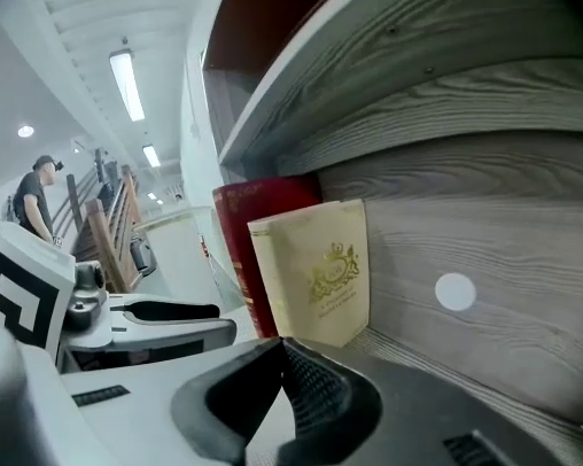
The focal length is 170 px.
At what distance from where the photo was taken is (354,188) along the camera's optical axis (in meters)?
0.25

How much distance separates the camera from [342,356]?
2.87 inches

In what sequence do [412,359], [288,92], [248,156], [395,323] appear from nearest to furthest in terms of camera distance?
1. [288,92]
2. [412,359]
3. [395,323]
4. [248,156]

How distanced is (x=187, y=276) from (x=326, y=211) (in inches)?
41.49

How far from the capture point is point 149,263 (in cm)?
246.6

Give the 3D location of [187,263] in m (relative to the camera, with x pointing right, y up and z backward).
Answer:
(-0.628, -0.175, -0.942)

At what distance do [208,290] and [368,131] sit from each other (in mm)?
1189

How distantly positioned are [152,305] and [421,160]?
1.052 feet

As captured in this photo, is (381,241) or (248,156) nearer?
(381,241)

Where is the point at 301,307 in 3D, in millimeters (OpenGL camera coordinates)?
(12, -87, -193)

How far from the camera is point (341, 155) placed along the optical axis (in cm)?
22.2

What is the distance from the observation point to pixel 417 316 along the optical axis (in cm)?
20.4

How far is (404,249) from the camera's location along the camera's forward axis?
8.12 inches

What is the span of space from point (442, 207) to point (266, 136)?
9.07 inches

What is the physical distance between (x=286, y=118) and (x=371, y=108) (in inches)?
3.72

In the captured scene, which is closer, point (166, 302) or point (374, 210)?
point (166, 302)

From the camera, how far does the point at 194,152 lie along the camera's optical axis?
1351 mm

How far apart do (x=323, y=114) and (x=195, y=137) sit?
1.31 m

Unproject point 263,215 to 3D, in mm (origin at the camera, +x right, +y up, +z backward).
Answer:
(-40, 26, -246)

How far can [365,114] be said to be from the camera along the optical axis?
0.17 m

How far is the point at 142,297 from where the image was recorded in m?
0.13

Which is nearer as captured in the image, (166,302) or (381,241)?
(166,302)

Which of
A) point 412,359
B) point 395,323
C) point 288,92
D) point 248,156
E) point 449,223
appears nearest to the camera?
point 288,92
